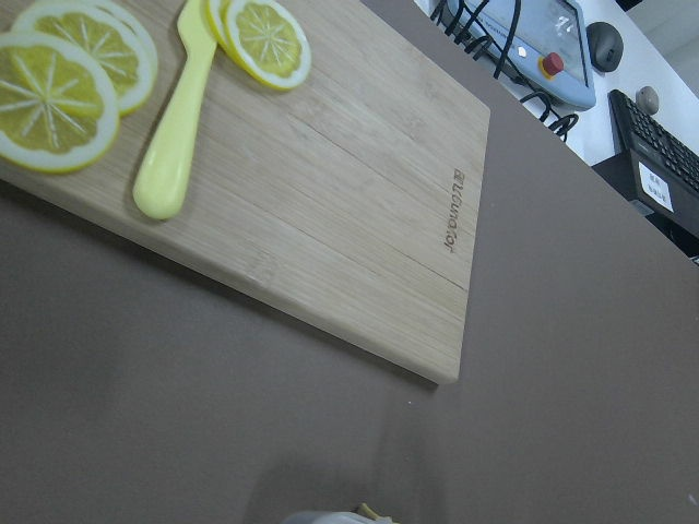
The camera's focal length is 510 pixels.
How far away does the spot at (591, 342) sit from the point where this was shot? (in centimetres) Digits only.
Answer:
44.5
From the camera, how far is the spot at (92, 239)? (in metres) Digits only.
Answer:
0.234
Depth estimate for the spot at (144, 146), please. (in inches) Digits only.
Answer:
9.5
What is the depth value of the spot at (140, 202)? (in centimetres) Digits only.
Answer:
22.8
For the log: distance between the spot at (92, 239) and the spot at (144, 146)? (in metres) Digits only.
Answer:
0.050
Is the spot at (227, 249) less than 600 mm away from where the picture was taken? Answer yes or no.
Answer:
Yes
